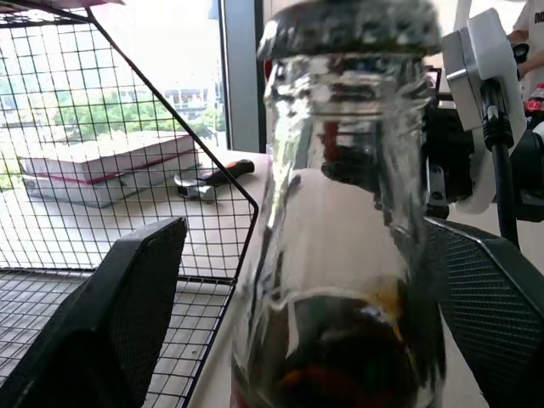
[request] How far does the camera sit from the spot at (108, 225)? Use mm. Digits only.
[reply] 386
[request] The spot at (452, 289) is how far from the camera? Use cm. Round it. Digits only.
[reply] 8
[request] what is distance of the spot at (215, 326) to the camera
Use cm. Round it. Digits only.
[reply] 23
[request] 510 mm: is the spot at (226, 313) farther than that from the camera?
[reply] no
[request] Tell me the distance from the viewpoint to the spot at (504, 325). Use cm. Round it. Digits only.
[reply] 6
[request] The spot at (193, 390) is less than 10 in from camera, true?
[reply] yes
